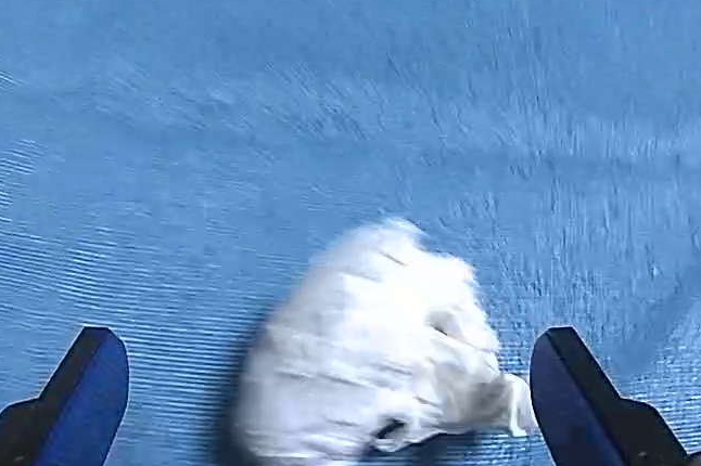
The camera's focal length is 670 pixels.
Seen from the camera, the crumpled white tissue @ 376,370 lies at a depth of 12.3 centimeters.
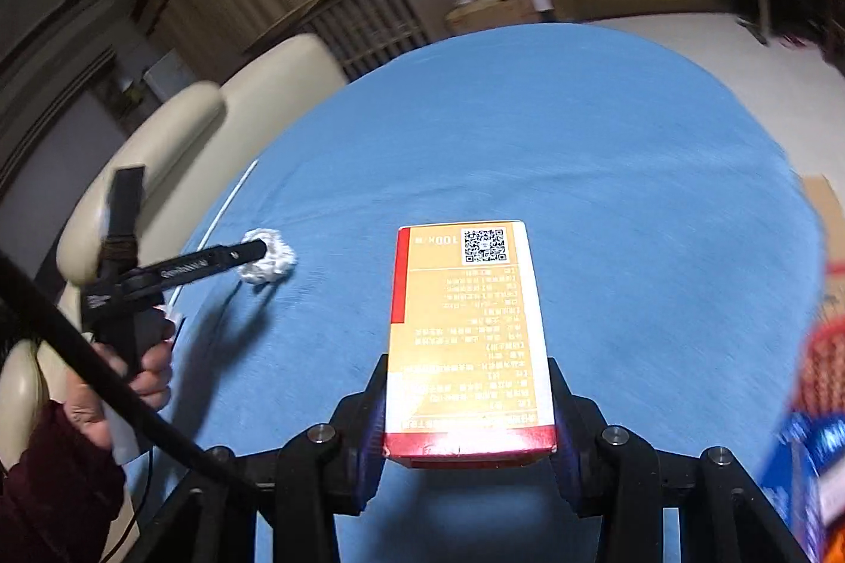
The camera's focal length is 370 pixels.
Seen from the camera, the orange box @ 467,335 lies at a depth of 10.9 centimeters.
